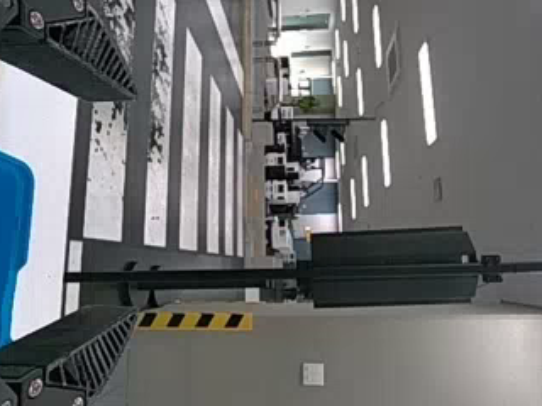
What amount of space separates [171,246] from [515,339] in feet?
8.36

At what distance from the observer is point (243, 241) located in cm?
681.5

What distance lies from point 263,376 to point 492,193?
7.841 feet

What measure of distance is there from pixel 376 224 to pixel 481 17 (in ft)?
17.88

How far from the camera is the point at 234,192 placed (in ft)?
19.73

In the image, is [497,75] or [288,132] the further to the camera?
[288,132]

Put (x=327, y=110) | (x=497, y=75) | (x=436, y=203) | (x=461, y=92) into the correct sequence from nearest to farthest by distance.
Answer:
(x=497, y=75) → (x=461, y=92) → (x=436, y=203) → (x=327, y=110)

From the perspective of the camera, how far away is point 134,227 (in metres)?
2.48

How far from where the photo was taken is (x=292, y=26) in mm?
10291

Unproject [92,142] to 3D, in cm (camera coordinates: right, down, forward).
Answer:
(-98.2, -33.1, 201.2)

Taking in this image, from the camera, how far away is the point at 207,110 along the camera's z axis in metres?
4.41

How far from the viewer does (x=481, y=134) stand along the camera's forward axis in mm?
3248

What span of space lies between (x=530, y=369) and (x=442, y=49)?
339.1 centimetres

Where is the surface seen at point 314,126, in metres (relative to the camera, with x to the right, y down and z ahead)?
(0.869, -1.553, 7.407)

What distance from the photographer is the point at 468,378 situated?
6.980ft

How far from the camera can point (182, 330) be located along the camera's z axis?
2329 mm

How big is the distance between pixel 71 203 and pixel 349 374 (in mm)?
1821

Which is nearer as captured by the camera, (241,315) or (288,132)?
(241,315)

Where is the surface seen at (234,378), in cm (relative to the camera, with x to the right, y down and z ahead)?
(-22.3, 107.3, 224.4)

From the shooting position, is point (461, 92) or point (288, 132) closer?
point (461, 92)

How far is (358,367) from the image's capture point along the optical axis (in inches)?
86.40

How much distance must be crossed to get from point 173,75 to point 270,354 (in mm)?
2485

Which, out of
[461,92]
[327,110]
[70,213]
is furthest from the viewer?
[327,110]
